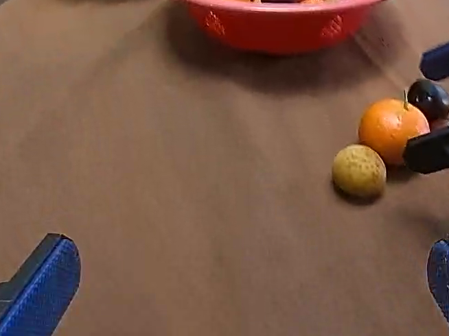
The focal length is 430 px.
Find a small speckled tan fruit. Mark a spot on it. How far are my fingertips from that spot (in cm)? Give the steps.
Where the fingertips would meet: pixel (252, 229), depth ≈ 13.1 cm
Small speckled tan fruit: pixel (359, 172), depth ≈ 19.7 cm
Forward = object depth - fingertip depth = 19.7 - 13.1 = 6.6 cm
Right of the fingertips ≈ 5.1 cm
Down from the fingertips ≈ -1.0 cm
Distance = sqrt(forward^2 + right^2 + down^2) = sqrt(6.6^2 + 5.1^2 + (-1.0)^2) = 8.4 cm
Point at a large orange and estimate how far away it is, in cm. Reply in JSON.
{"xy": [389, 123], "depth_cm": 20.6}
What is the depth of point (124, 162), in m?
0.228
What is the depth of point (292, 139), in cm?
23.9
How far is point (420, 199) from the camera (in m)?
0.205
